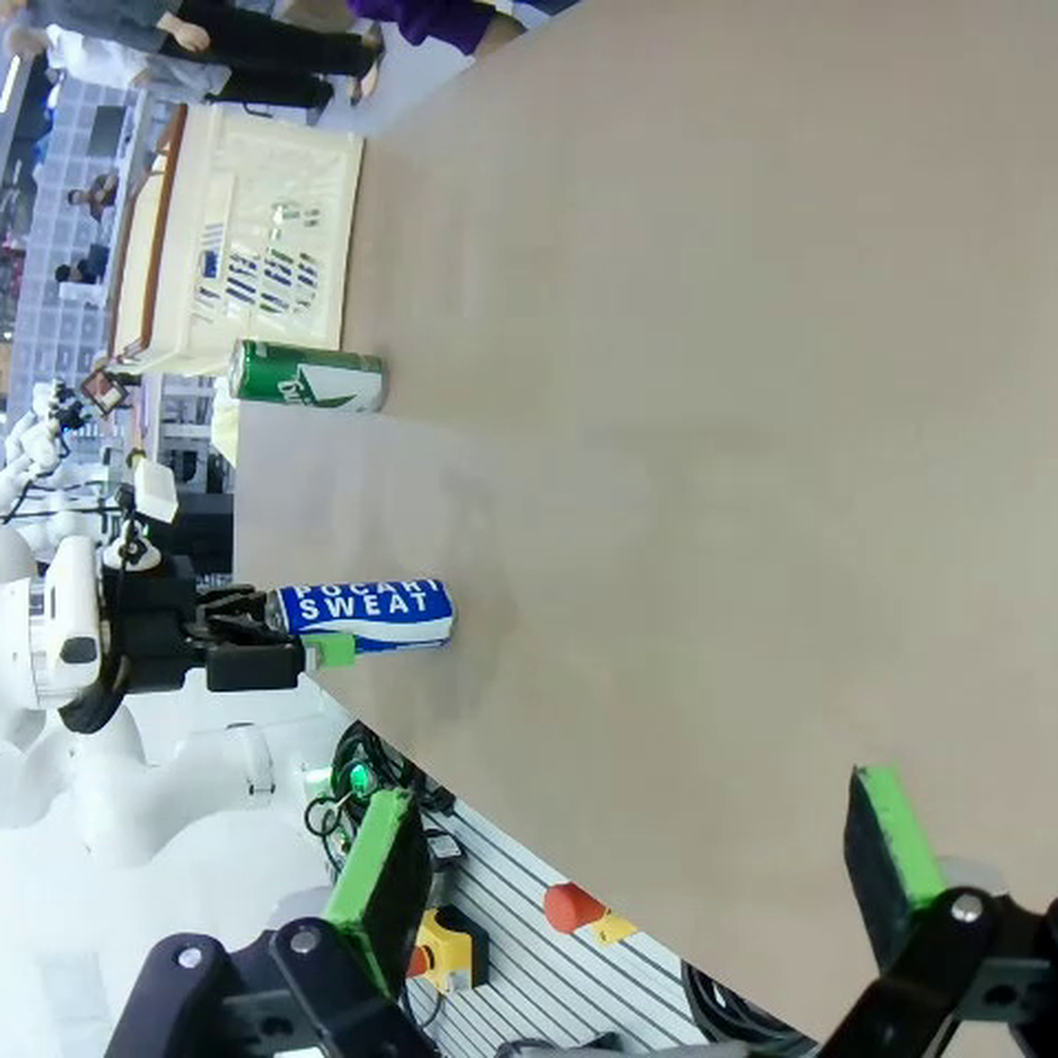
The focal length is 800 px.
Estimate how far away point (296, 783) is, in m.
0.856
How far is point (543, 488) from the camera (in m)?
0.475
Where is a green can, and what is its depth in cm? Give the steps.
Location: (270, 373)
Edge pixels: (305, 404), (311, 349)
Size in the image = sqrt((311 - 305)^2 + (404 - 349)^2) = 55 px
Actual size ≈ 4.4 cm
Distance from the camera = focal length * actual size / size in the image = 800 * 4.4 / 55 = 64.0 cm
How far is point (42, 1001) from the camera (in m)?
1.085
